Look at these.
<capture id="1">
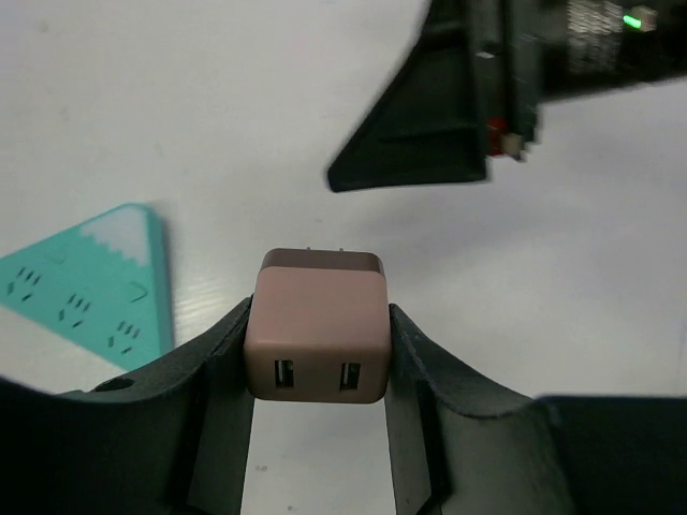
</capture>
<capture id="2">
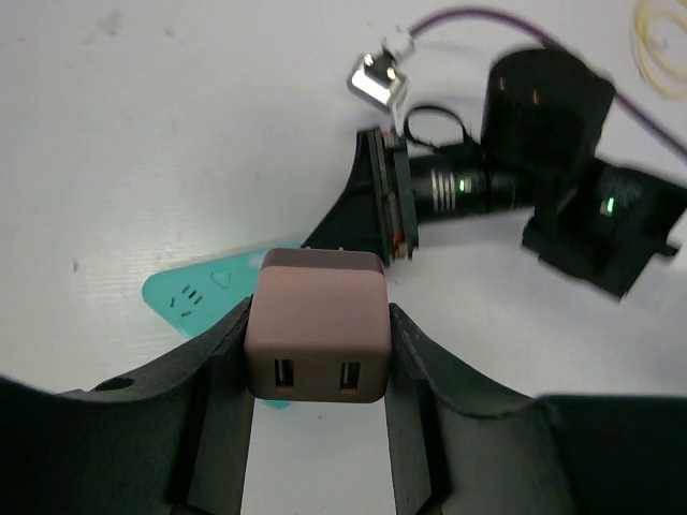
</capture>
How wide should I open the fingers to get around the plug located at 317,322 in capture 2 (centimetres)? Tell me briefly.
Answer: Roughly 3.9cm.
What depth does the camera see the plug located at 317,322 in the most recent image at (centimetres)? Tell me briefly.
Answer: It's about 11.5cm away.
